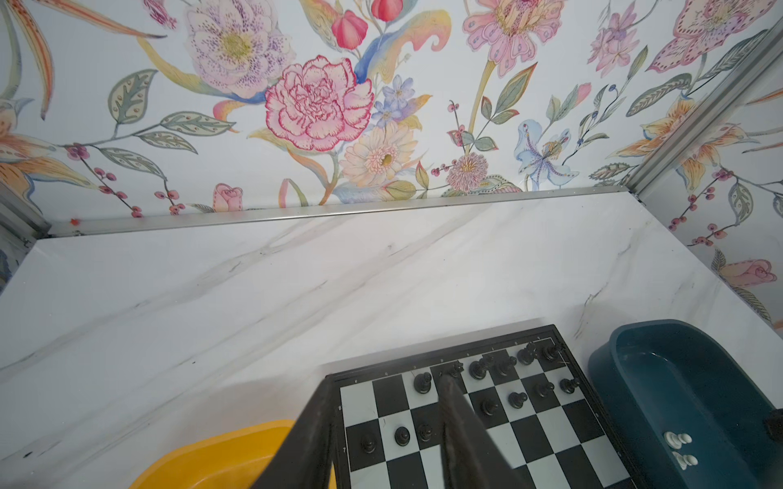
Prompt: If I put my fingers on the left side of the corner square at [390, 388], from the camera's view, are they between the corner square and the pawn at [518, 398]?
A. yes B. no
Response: B

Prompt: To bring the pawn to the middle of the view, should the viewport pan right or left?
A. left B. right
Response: B

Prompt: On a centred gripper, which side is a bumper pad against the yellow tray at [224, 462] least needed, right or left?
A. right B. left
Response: A

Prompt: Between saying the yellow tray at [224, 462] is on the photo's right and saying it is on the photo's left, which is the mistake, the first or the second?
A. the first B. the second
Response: A

